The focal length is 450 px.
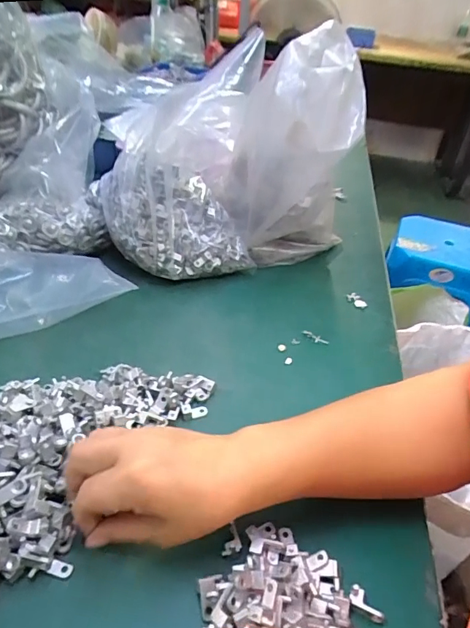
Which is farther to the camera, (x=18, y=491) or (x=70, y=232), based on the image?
(x=70, y=232)

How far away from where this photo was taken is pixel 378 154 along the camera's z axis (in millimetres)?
2314

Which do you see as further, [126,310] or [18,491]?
[126,310]

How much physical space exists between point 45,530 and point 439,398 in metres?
0.27

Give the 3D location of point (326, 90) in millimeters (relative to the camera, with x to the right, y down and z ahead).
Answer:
(102, -247, 494)

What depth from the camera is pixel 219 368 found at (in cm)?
45.8

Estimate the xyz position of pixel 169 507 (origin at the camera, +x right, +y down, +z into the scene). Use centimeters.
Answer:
(-3.9, 11.7, 26.9)

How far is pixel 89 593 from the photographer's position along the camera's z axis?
0.937ft

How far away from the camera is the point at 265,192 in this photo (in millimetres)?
583

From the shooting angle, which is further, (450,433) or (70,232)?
(70,232)

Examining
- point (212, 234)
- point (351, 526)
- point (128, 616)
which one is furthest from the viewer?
point (212, 234)

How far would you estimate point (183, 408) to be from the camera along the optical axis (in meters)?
0.40

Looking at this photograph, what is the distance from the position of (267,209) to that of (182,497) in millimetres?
407

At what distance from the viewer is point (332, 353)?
48.9 cm

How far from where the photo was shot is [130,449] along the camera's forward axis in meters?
0.28

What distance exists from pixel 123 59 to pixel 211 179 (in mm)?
1363

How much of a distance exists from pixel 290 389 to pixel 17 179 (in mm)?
448

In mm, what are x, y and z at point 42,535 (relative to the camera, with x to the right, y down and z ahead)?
(-126, 145, 292)

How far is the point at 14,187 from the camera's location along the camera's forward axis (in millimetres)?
594

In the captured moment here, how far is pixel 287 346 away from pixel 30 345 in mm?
270

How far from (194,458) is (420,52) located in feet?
5.22

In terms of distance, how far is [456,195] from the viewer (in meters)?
2.21

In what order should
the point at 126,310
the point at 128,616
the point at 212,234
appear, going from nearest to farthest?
the point at 128,616 → the point at 126,310 → the point at 212,234
